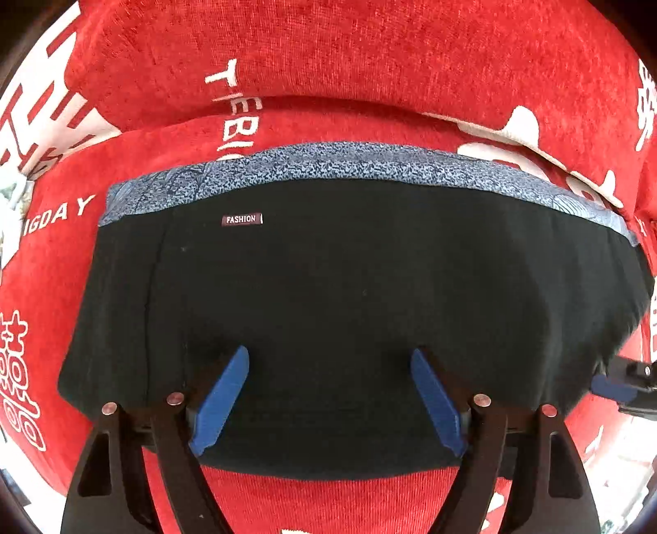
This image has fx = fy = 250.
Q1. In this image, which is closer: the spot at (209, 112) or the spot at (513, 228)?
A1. The spot at (513, 228).

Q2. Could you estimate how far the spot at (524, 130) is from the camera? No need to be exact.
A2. Approximately 0.14 m.

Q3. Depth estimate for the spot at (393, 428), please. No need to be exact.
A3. Approximately 0.10 m.

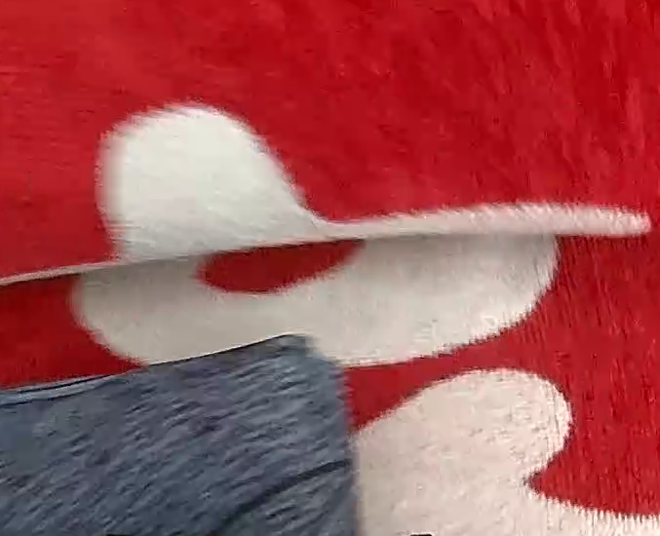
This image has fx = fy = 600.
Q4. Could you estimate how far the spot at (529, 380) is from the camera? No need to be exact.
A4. Approximately 0.14 m.

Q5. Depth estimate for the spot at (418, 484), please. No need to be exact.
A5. Approximately 0.13 m.

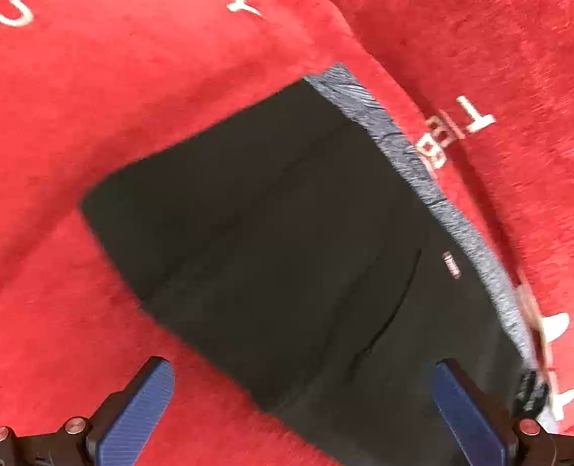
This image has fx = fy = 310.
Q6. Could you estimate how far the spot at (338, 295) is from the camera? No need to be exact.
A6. Approximately 0.17 m.

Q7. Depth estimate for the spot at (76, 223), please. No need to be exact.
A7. Approximately 0.13 m.

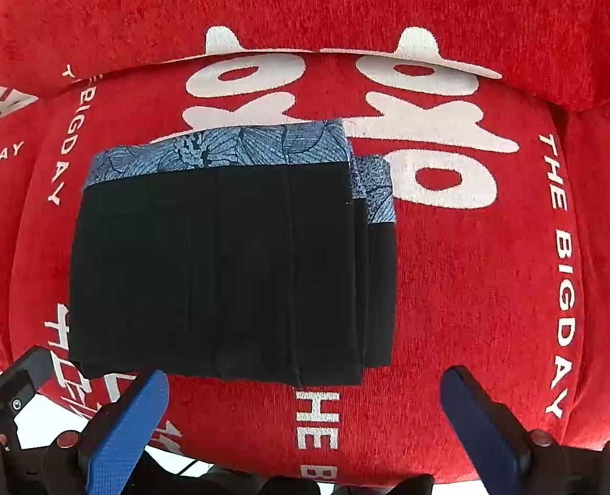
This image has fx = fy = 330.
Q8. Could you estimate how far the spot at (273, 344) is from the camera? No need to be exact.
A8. Approximately 0.21 m.

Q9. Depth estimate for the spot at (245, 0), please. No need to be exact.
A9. Approximately 0.25 m.

